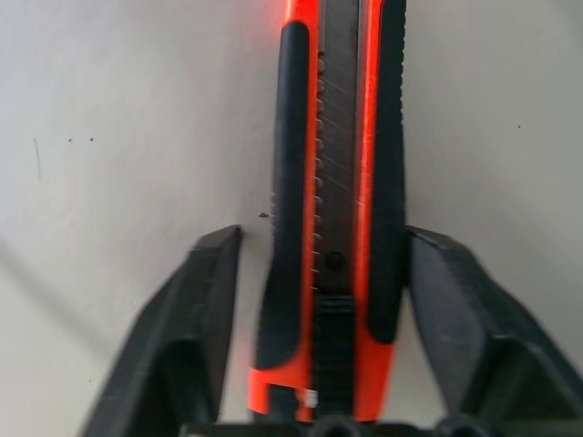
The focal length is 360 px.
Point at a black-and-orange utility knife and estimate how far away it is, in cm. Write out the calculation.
Pixel: (337, 270)
Edge pixels: (274, 205), (403, 217)
Apparent span = √((403 - 274)² + (217 - 205)²) = 130 px
Real span ≈ 3.2 cm
Distance = focal length · real span / apparent span = 360 · 3.2 / 130 = 8.9 cm
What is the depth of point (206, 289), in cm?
7.1
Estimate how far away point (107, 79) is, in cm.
10.0
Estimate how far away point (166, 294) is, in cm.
7.1
